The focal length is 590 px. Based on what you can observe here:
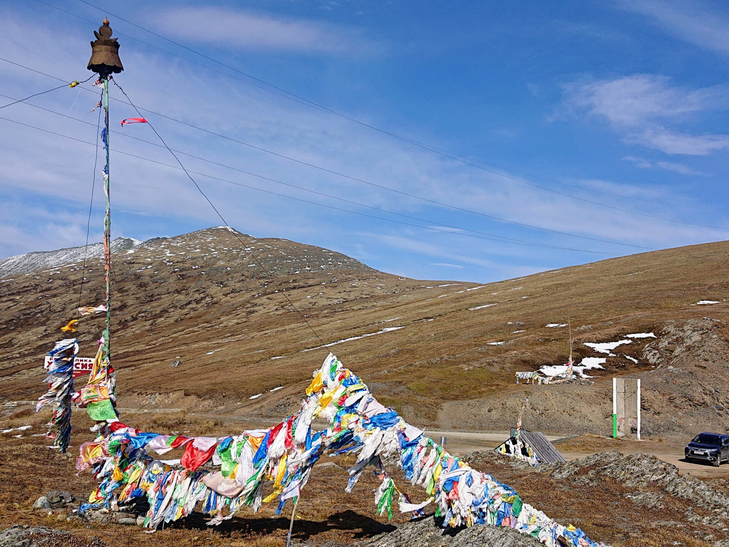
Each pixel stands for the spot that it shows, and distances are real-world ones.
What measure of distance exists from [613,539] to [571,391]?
39.7 meters

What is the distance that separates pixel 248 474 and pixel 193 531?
253 cm

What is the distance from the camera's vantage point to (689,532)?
20.0 meters

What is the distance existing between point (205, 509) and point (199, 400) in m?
53.0

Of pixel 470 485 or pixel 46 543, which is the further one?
pixel 470 485

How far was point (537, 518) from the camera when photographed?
610 inches

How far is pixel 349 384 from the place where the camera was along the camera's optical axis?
1668 cm

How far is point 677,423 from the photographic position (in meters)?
52.1

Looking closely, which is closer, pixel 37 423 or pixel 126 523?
pixel 126 523

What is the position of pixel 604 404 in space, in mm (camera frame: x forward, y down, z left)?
(54650, 11953, -21742)

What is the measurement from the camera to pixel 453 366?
6671 cm

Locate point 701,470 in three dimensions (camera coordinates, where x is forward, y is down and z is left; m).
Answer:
(34.77, 11.29, -19.30)

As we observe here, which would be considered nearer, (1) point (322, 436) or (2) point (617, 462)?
(1) point (322, 436)

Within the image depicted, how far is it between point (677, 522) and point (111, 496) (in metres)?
19.0

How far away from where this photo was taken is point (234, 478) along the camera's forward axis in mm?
16454

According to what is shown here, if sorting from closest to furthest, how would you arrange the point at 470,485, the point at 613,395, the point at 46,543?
the point at 46,543, the point at 470,485, the point at 613,395

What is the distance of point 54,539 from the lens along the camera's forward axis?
13.2m

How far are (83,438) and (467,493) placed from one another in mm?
32818

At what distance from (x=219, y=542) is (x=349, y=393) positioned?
5.37m

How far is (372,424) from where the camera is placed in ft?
53.5

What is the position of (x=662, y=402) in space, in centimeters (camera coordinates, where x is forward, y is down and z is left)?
(5400, 1158, -2658)

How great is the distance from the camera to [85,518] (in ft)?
55.8

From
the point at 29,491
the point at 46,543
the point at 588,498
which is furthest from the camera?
the point at 588,498
